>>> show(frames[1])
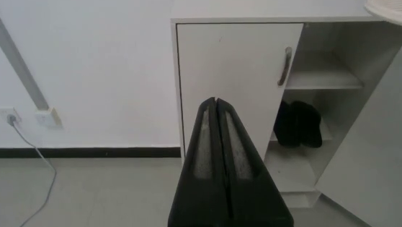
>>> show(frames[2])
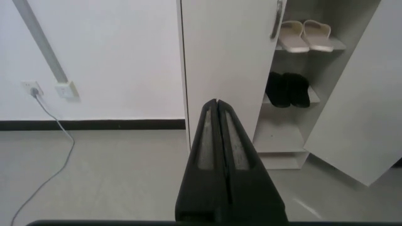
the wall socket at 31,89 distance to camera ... 88.9 cm
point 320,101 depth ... 69.7 cm
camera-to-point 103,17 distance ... 70.3 cm
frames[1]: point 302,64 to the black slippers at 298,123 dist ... 18.5 cm
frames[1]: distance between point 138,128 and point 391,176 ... 81.7 cm
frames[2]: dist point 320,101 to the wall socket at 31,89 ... 114.5 cm
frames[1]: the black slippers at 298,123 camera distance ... 75.3 cm
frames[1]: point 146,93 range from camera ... 83.4 cm
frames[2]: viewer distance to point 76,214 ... 75.3 cm
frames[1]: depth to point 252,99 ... 53.6 cm
